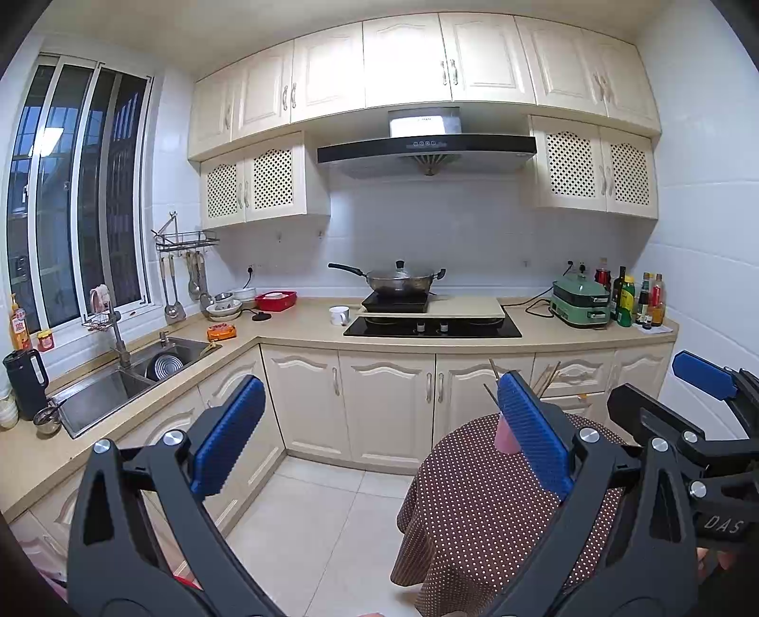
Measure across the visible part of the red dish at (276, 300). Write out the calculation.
Real span ≈ 24.9 cm
Edges: (255, 302), (296, 300)
Span in the image = sqrt((296 - 255)^2 + (302 - 300)^2) = 41 px
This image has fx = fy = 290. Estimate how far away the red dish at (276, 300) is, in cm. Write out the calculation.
Distance from the camera = focal length * real span / span in the image = 290 * 24.9 / 41 = 176.1 cm
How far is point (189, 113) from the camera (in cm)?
123.1
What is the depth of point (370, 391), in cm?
119.0
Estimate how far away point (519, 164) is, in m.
1.128
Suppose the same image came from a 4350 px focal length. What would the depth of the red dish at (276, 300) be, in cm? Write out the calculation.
Distance from the camera = focal length * real span / span in the image = 4350 * 24.9 / 41 = 2641.8 cm
